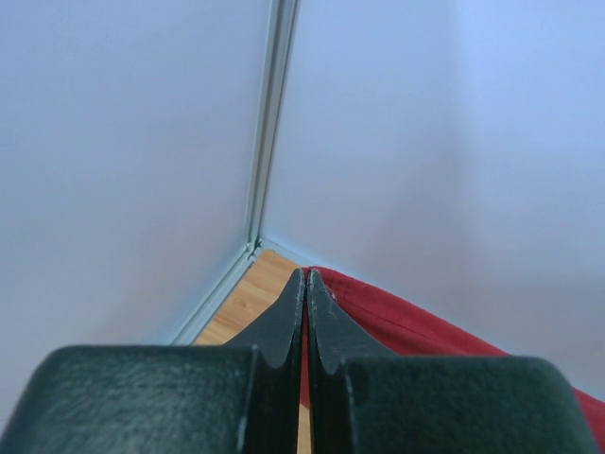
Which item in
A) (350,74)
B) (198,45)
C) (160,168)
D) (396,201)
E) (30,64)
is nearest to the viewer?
(30,64)

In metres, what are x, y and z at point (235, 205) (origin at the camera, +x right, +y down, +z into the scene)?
(-0.142, -0.046, 0.716)

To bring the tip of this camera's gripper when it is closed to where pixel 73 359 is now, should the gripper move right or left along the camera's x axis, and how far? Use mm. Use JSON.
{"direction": "left", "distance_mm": 20}

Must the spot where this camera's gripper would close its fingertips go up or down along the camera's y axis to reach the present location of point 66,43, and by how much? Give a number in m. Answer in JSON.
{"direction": "up", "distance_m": 0.160}

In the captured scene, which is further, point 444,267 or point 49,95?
point 444,267

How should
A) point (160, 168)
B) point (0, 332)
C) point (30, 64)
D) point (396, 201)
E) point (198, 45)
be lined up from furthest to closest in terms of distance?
point (396, 201) → point (160, 168) → point (198, 45) → point (0, 332) → point (30, 64)

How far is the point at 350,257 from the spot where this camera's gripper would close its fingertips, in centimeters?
66.2

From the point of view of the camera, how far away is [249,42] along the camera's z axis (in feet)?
1.633

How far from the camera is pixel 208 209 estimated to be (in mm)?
611

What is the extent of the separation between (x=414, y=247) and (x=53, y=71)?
607 millimetres

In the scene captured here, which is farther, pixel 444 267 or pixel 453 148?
pixel 444 267

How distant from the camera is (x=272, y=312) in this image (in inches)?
3.84

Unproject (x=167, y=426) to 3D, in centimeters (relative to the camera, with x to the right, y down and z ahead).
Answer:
(-1.1, 1.6, 2.9)

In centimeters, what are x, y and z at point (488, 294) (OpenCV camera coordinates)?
(34.6, 12.5, 70.7)

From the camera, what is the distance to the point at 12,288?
323mm

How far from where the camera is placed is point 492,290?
696mm

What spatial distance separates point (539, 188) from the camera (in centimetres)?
54.1

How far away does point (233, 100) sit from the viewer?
532mm

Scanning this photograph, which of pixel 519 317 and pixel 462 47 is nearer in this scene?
pixel 462 47

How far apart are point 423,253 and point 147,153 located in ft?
1.691

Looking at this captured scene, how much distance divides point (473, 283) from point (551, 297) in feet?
0.429

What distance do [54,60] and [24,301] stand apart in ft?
0.718

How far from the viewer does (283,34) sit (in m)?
0.539

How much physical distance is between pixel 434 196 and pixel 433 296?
252 mm

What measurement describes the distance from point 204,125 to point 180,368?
19.71 inches

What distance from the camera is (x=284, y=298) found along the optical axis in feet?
0.361

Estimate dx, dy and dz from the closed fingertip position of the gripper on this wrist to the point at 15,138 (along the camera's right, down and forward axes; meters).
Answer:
(-0.215, -0.088, 0.120)
